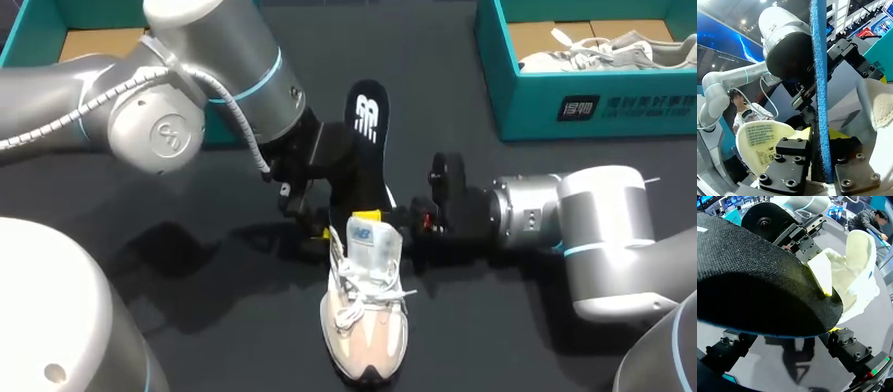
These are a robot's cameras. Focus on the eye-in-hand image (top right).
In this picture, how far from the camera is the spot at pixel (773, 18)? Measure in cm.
roughly 19.7 cm

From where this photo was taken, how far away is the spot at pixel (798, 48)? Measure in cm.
roughly 11.7 cm

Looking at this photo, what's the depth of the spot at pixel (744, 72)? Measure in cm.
roughly 55.9 cm

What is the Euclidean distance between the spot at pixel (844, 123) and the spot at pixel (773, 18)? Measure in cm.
roughly 38.8 cm

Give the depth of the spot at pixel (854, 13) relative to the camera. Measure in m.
roughly 4.705 m

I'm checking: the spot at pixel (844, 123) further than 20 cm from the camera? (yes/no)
yes

